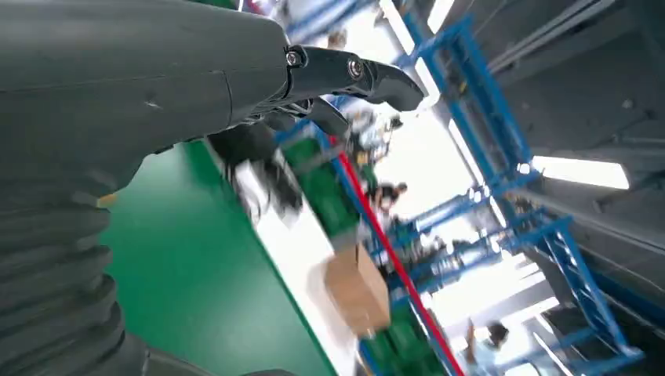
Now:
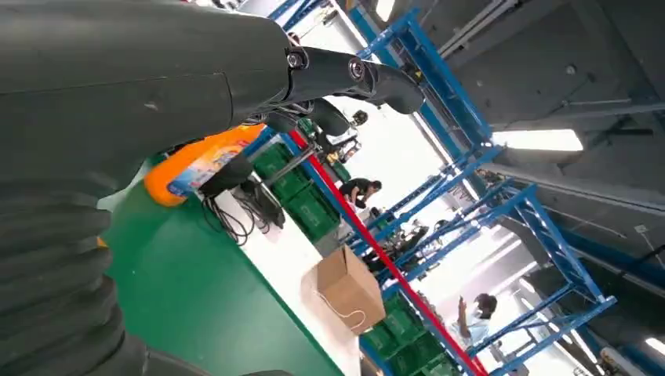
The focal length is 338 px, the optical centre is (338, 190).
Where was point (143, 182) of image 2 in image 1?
hidden
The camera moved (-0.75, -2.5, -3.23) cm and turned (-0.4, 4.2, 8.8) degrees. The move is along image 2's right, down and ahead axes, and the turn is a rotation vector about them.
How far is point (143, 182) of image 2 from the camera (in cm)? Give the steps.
Match in image 1: hidden, so can't triangulate
Estimated depth ≈ 65.5 cm
